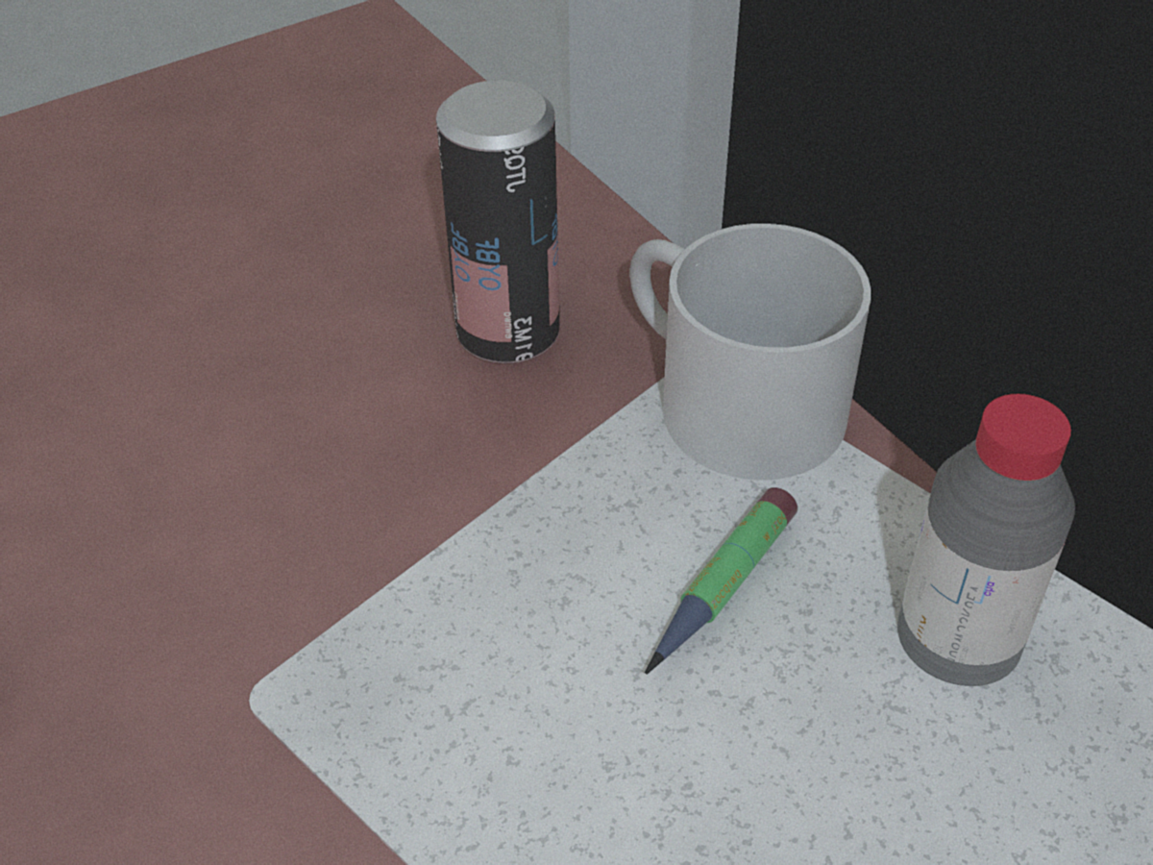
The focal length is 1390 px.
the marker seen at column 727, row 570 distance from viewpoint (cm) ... 58.2
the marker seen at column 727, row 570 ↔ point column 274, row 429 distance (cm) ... 23.3
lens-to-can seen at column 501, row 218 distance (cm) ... 63.0
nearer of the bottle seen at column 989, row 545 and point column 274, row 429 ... bottle seen at column 989, row 545
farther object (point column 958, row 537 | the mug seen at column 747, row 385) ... mug seen at column 747, row 385
